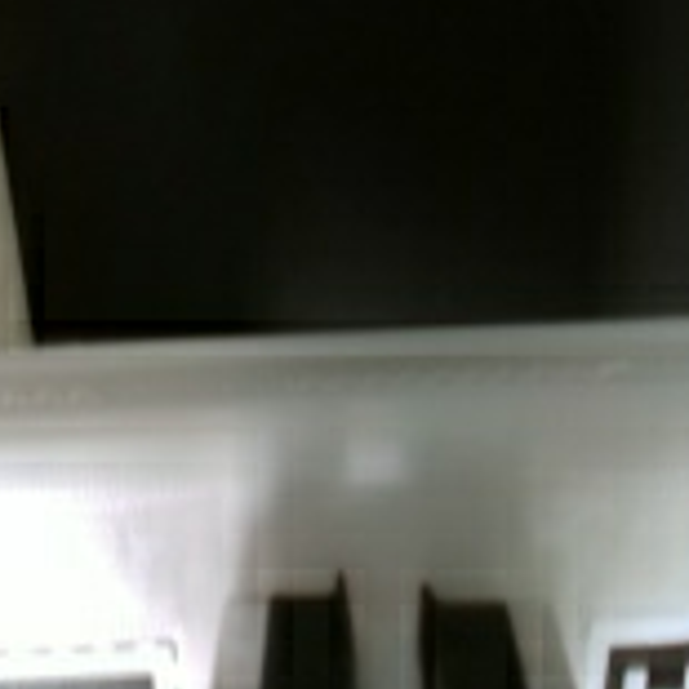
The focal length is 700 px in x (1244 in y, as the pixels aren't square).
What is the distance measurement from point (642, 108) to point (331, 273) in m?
0.059

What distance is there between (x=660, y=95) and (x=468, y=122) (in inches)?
1.33

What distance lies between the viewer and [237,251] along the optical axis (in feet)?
0.439

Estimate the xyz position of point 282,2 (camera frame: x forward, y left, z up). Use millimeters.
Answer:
(122, 11, 34)

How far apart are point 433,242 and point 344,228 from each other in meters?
0.017

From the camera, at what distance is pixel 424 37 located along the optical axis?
12.3 cm

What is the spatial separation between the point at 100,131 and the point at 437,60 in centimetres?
6.2

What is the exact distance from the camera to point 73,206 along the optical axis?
13.2cm

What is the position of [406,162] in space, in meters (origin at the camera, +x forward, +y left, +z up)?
(0.129, -0.012, 0.019)

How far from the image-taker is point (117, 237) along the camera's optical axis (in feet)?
0.438

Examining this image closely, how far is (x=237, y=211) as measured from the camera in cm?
13.2

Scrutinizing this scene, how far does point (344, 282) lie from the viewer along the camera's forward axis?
0.442ft

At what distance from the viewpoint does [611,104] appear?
12.6cm

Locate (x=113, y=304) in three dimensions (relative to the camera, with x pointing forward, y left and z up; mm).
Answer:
(137, 45, 4)

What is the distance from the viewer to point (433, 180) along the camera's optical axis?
0.130m

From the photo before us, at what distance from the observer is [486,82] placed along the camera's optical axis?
0.411 feet

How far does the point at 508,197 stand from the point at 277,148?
4.3 cm
